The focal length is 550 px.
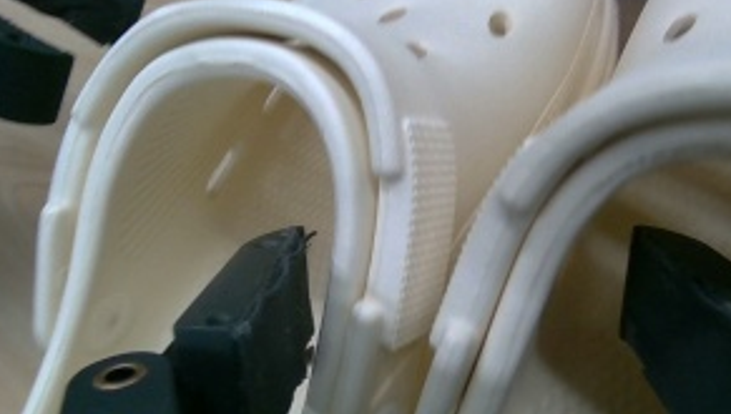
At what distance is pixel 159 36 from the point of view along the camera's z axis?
0.121 meters

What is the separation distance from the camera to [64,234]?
141mm

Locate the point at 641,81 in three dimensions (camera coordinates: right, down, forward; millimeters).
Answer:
(32, -15, 61)

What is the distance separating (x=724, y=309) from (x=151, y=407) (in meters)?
0.071

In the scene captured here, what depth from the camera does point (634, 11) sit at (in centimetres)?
19.6

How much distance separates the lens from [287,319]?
86 millimetres

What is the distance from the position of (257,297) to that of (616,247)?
0.113m

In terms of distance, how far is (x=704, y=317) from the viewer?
0.070m

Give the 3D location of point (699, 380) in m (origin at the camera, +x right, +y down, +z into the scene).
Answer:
(0.047, 0.024, 0.071)

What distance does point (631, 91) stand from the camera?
0.062m

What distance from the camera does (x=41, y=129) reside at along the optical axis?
28.7cm

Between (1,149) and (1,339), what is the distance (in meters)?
0.112

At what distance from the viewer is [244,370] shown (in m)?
0.070

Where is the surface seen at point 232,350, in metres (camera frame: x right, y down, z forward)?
(-0.016, 0.018, 0.069)

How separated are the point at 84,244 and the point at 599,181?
12.0cm

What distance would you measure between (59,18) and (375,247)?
0.156 meters

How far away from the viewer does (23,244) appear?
0.247m
